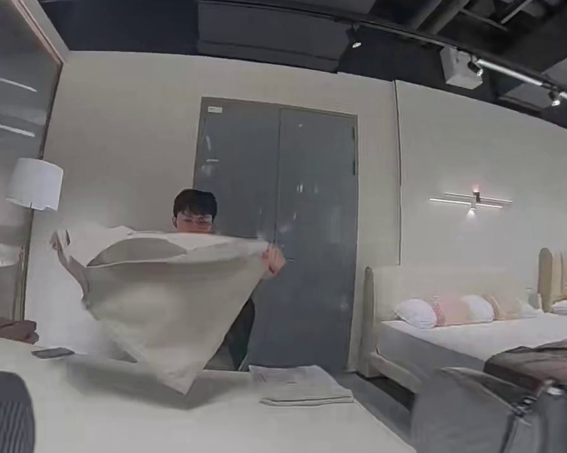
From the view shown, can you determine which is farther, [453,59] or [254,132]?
[453,59]

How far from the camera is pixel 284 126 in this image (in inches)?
122.82

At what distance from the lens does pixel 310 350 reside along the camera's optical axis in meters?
2.994

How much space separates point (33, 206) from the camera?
1.914 metres

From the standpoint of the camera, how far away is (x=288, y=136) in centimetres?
311.8

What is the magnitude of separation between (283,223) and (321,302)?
0.756 metres

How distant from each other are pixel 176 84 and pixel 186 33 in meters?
0.579

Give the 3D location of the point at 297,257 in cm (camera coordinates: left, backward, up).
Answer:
(-12.3, -303.4, -25.9)

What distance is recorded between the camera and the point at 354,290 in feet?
10.214

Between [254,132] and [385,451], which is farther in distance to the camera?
[254,132]

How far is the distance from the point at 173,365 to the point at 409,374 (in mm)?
1919

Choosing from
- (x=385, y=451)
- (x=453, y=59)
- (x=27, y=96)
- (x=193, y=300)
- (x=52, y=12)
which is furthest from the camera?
(x=453, y=59)

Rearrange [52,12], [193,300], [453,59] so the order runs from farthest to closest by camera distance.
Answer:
[453,59], [52,12], [193,300]

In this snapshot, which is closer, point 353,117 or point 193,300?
point 193,300

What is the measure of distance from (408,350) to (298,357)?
3.242ft

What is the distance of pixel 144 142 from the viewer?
282.7cm

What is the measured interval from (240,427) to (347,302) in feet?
7.821

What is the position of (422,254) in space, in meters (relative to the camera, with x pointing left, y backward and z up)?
(-1.317, -3.271, -0.275)

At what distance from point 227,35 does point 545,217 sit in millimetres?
4108

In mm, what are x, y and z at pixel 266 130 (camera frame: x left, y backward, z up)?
(142, -3077, 838)

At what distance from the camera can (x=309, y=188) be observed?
311.4 centimetres

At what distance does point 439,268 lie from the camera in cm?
314.6

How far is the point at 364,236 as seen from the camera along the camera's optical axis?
318.4cm
